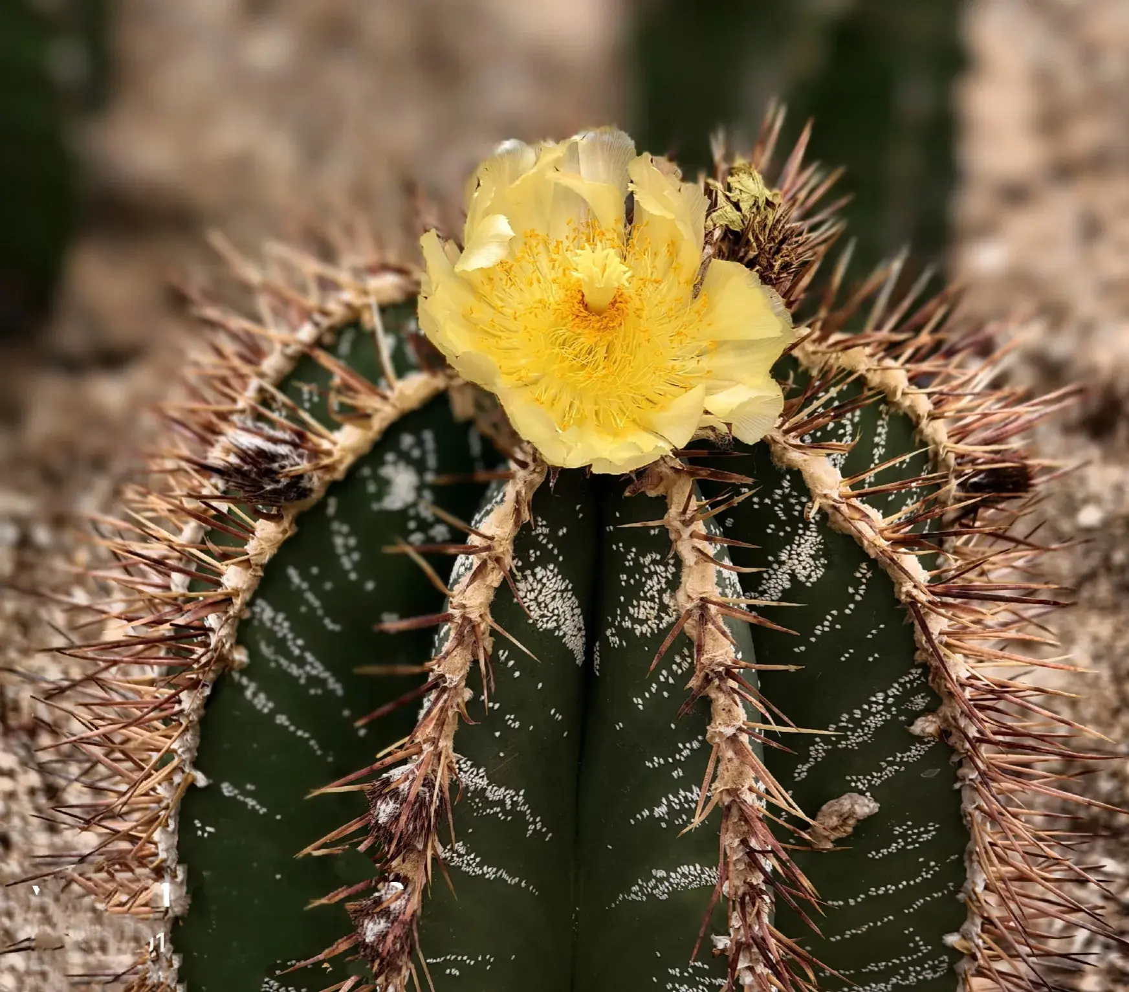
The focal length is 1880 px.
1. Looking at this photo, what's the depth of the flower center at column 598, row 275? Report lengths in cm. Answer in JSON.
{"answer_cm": 37.2}
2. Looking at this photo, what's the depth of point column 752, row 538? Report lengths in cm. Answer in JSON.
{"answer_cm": 40.6}
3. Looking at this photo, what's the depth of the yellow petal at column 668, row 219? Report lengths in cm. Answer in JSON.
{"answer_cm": 38.2}
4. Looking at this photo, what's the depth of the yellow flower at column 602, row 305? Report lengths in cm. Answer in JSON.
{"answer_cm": 37.6}
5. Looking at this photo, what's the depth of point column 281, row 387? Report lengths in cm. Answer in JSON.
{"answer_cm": 43.8}
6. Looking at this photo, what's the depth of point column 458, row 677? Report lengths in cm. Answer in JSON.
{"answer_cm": 37.6}
